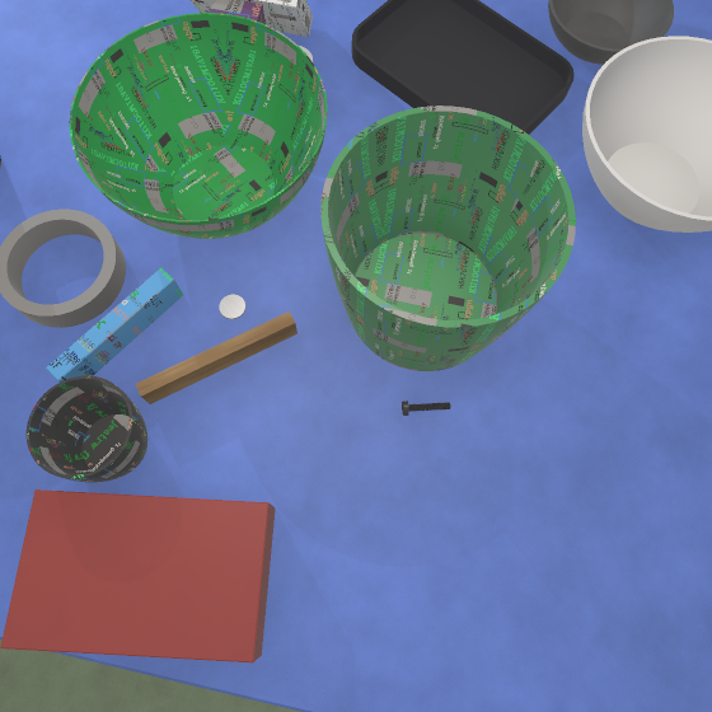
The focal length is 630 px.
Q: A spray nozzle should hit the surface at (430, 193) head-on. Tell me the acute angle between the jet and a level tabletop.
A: 8 deg
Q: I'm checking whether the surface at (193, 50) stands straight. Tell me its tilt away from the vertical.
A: 19 deg
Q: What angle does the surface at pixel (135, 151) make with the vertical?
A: 32 deg
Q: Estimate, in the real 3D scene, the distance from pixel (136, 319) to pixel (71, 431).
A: 9.6 cm
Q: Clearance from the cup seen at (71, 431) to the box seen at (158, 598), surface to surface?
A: 0.7 cm
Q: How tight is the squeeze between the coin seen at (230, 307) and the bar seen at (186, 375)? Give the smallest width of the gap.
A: 2.4 cm
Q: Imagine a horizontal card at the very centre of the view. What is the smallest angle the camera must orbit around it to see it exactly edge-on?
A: 71 deg
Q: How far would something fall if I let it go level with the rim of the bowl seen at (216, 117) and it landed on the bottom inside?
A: 9.6 cm
